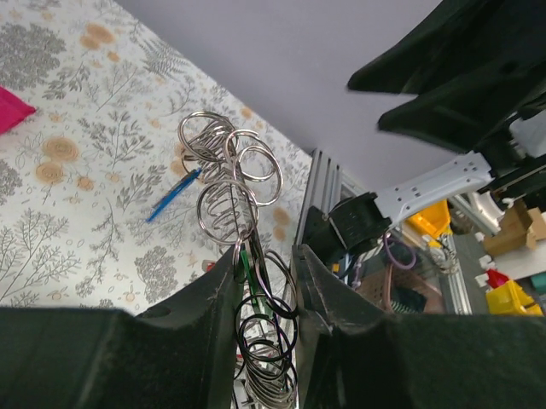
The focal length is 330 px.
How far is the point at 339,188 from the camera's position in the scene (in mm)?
801

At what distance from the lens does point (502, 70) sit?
20.0 centimetres

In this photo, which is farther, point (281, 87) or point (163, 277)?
point (281, 87)

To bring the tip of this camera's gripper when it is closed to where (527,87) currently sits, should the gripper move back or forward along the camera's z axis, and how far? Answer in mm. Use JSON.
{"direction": "forward", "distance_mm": 53}

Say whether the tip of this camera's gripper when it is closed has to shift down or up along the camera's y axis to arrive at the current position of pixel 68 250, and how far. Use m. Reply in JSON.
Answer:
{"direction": "down", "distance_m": 0.027}

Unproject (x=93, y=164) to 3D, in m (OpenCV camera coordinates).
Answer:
(-0.240, -0.060, 0.435)

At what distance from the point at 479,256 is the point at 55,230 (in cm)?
396.2

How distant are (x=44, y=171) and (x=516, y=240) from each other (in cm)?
448.3

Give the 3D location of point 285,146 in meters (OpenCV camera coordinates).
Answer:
(0.024, -0.141, 0.753)

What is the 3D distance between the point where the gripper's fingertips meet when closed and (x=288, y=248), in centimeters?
43.6

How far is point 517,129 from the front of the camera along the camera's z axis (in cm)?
48.6

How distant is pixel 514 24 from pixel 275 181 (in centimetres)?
47.9

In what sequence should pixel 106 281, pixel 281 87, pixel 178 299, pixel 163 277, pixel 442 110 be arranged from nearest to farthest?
pixel 178 299 < pixel 442 110 < pixel 106 281 < pixel 163 277 < pixel 281 87

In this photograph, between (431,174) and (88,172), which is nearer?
(88,172)

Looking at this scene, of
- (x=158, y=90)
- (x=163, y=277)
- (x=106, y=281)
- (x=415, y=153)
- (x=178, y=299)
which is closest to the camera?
(x=178, y=299)

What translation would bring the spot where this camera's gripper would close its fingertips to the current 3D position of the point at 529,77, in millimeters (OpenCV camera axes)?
(159, -99, 51)

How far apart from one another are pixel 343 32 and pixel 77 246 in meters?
0.61

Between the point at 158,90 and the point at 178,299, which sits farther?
the point at 158,90

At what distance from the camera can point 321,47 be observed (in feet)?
2.24

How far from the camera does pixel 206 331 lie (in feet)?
0.20

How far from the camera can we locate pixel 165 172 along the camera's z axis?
50.2 centimetres

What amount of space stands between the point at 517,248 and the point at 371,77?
4.39 metres

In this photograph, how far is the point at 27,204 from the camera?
1.184 feet

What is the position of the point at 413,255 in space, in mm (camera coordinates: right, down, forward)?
(298, 99, 711)

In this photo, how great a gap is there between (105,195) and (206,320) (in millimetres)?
413

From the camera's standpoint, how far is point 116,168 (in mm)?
454

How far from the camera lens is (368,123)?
0.77m
